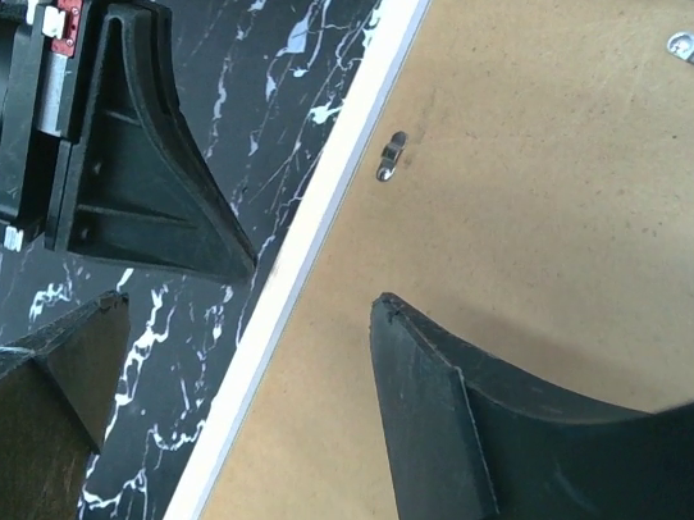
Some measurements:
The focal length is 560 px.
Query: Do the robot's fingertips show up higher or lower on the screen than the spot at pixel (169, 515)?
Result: higher
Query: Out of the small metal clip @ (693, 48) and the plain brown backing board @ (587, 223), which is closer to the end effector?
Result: the plain brown backing board
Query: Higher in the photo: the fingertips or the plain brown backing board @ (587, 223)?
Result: the plain brown backing board @ (587, 223)
